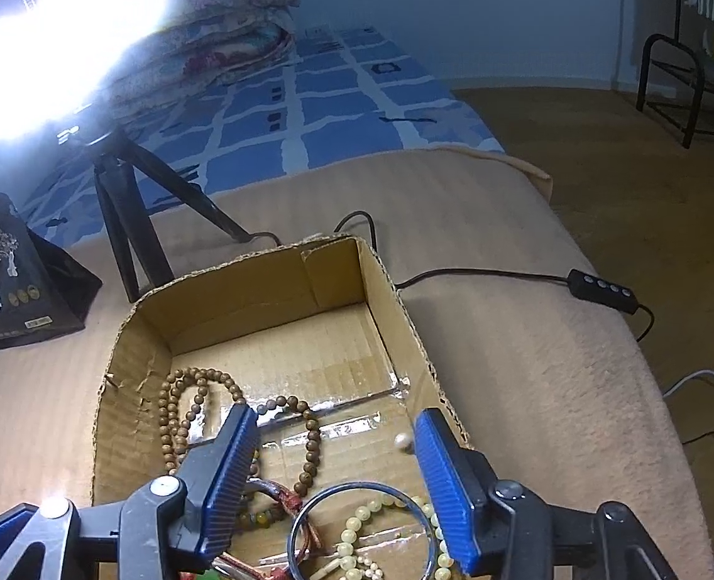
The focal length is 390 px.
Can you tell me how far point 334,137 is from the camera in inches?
19.86

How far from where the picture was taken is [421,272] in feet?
0.977

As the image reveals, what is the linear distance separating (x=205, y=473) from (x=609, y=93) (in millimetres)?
2013

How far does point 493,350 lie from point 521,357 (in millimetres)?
20

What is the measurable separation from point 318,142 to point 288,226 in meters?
0.199

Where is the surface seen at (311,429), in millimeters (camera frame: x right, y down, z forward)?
(-26, 81, 214)

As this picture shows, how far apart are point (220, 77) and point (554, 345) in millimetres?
960

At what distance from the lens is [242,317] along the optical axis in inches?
10.41

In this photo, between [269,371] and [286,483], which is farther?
[269,371]

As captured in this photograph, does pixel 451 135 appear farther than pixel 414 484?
Yes

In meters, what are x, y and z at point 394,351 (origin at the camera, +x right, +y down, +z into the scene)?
(0.022, 0.036, 0.228)

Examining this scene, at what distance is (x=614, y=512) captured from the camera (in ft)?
0.205

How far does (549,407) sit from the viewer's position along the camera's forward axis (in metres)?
0.209

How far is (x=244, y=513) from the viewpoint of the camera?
185 mm

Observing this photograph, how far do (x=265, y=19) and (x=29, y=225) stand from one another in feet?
2.302

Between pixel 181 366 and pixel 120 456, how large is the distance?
0.305 feet

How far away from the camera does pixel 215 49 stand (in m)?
0.776

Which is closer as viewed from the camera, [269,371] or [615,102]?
[269,371]

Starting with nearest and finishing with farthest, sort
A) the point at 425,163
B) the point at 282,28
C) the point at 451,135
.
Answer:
the point at 425,163 → the point at 451,135 → the point at 282,28

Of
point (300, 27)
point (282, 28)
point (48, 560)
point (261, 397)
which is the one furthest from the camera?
point (300, 27)

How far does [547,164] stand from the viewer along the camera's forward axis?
99.8 centimetres

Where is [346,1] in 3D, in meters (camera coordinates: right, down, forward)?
(-0.017, -1.060, 1.129)

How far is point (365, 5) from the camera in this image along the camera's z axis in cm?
114.9
